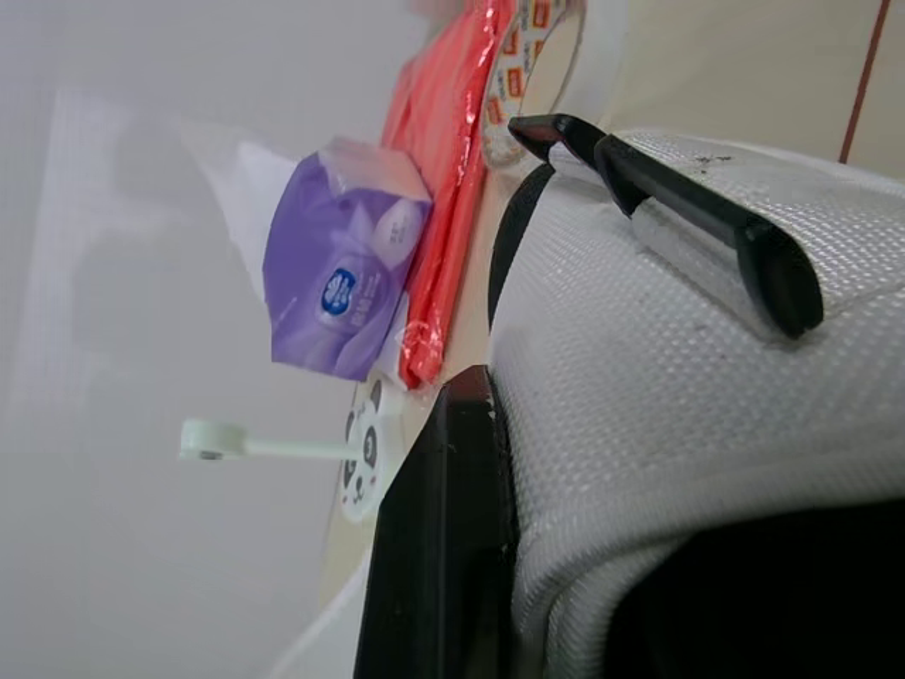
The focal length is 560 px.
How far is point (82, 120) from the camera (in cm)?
51.1
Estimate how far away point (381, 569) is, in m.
0.06
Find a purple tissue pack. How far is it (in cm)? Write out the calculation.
Location: (354, 208)
Opposite edges: (270, 233), (404, 279)
Size in the image = sqrt((404 - 270)**2 + (279 - 233)**2) = 142 px
True size ~ 7.8 cm
Depth = focal length * true size / size in the image = 560 * 7.8 / 142 = 30.8 cm
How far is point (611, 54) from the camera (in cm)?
20.5
